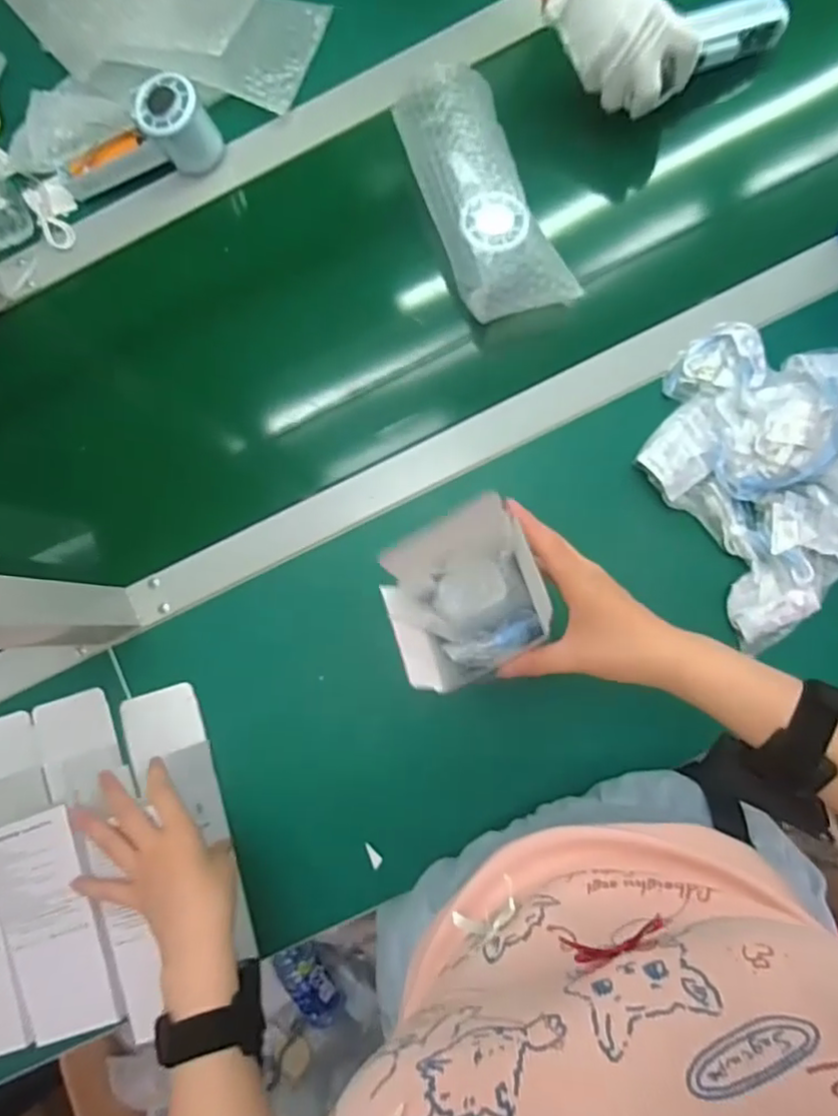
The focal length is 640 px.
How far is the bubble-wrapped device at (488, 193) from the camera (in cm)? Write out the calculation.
Opposite edges: (421, 77), (529, 311)
True span: about 21.6 cm
Span in pixels = sqrt((529 - 421)^2 + (311 - 77)^2) = 258 px
Distance = focal length * true span / span in pixels = 640 * 21.6 / 258 = 53.6 cm
